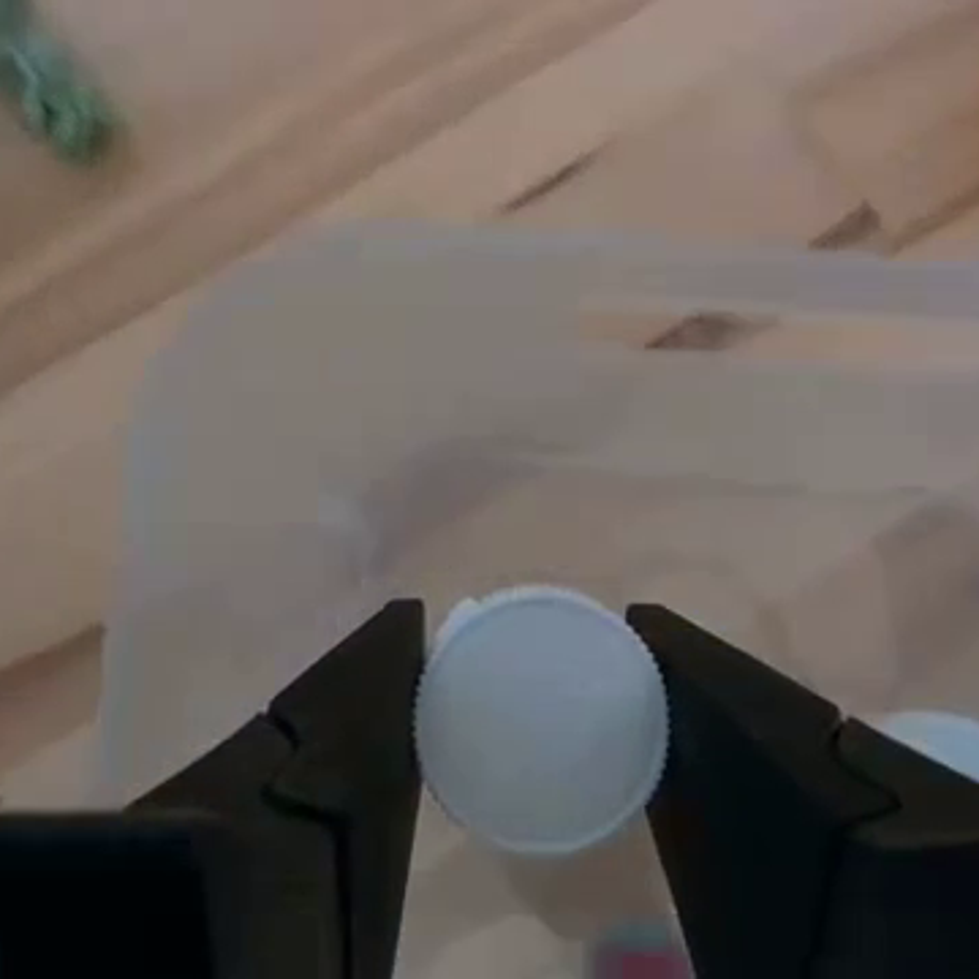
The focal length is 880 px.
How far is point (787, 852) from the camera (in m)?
0.065
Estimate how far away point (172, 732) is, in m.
0.169
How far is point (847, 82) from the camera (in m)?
0.179
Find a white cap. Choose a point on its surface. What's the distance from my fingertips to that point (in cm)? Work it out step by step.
Where the fingertips would meet: at (536, 651), depth ≈ 11.0 cm
White cap: at (542, 692), depth ≈ 9.2 cm
Ahead = object depth - fingertip depth = 9.2 - 11.0 = -1.8 cm
Right of the fingertips ≈ -0.1 cm
Down from the fingertips ≈ 0.1 cm
Total distance = √(ahead² + right² + down²) = √((-1.8)² + (-0.1)² + 0.1²) = 1.8 cm
